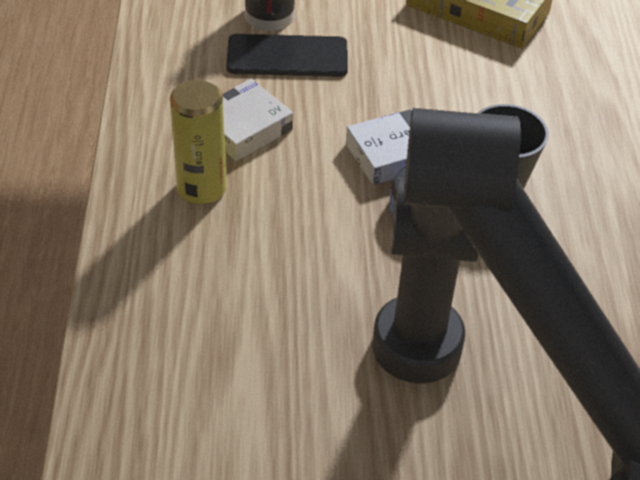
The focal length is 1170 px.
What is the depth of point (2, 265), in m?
2.38
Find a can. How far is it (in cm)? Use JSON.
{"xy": [198, 141], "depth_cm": 117.5}
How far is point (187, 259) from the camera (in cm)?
119.6
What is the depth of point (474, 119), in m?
0.78
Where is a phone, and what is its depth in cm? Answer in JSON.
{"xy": [287, 55], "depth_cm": 140.6}
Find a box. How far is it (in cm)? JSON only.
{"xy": [252, 119], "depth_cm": 130.0}
